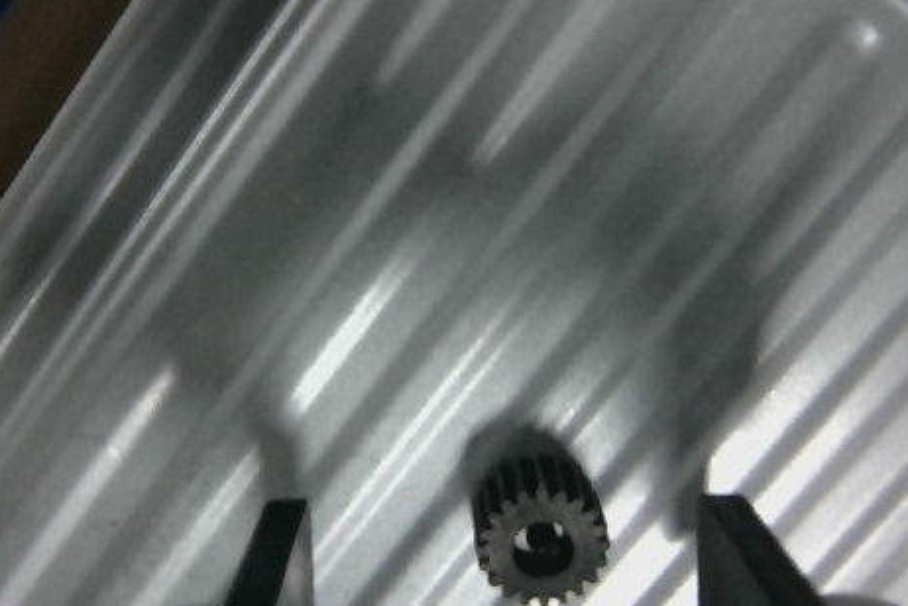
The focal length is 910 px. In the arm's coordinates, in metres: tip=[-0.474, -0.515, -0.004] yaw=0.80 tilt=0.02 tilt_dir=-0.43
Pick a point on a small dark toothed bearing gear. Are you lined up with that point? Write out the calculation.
Small dark toothed bearing gear: pixel (541, 540)
Spot straight below the gripper: (501, 539)
Error right in the image ≈ 0.005 m
Error up in the image ≈ 0.006 m
Image right, in the arm's axes = (cos(yaw), sin(yaw)) = (cos(0.80), sin(0.80)) = (0.697, 0.717)
Image up, in the arm's axes = (-sin(yaw), cos(yaw)) = (-0.717, 0.697)
Move = error right × image right + error up × image up = 0.005 × (0.697, 0.717) + 0.006 × (-0.717, 0.697) = (-0.001, 0.008) m
Target = tip + move = (-0.474, -0.515) + (-0.001, 0.008) = (-0.475, -0.507) m
Length of the move = √((-0.001)² + 0.008²) = 0.008 m
Lined up (within 0.02 m)? 0.008 < 0.02, so yes
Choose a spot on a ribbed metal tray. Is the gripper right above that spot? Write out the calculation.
Ribbed metal tray: pixel (590, 91)
Spot straight below the gripper: (501, 539)
Error right in the image ≈ 0.014 m
Error up in the image ≈ 0.078 m
Image right, in the arm's axes = (cos(yaw), sin(yaw)) = (cos(0.80), sin(0.80)) = (0.697, 0.717)
Image up, in the arm's axes = (-sin(yaw), cos(yaw)) = (-0.717, 0.697)
Move = error right × image right + error up × image up = 0.014 × (0.697, 0.717) + 0.078 × (-0.717, 0.697) = (-0.046, 0.064) m
Target = tip + move = (-0.474, -0.515) + (-0.046, 0.064) = (-0.520, -0.451) m
Length of the move = √((-0.046)² + 0.064²) = 0.079 m
Lined up (within 0.02 m)? 0.079 ≥ 0.02, so no
